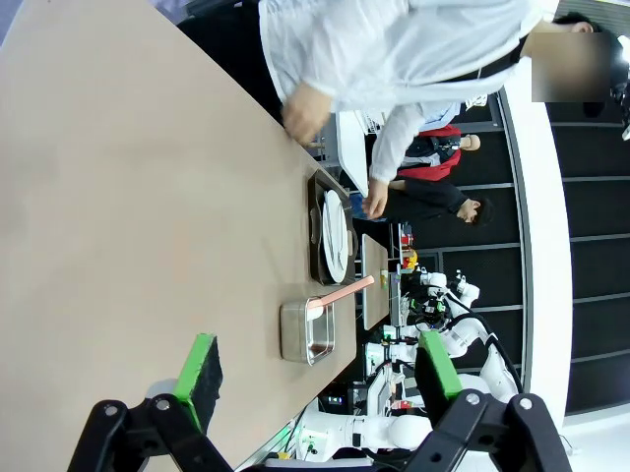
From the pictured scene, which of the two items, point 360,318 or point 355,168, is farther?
point 360,318

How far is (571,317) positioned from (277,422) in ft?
15.105

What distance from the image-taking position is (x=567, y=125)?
3.883m

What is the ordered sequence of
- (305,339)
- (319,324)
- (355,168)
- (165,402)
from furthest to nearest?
(355,168) → (319,324) → (305,339) → (165,402)

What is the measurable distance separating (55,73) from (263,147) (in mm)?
416

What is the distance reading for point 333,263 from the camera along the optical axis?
935mm

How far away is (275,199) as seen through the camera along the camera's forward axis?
656 millimetres

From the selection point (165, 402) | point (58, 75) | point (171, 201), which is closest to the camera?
point (165, 402)

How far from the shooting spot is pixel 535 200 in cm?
400.3

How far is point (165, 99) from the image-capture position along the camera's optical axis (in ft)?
1.213

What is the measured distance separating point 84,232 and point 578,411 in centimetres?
540.6

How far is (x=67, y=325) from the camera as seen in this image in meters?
0.236

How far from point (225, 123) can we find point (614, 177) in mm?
5265

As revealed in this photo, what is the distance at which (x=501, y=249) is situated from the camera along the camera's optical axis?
14.224 feet

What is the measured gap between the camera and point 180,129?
0.399 meters

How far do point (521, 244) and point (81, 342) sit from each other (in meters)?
4.950

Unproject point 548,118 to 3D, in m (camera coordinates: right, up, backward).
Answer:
(3.246, 1.701, -3.994)

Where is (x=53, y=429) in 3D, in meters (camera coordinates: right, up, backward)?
(-0.206, -0.149, -0.200)

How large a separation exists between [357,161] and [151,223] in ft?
4.344

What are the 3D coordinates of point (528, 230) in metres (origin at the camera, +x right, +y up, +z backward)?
(2.757, 0.140, -4.040)

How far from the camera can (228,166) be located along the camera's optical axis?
505mm

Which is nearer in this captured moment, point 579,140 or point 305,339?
point 305,339

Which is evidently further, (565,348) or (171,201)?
(565,348)
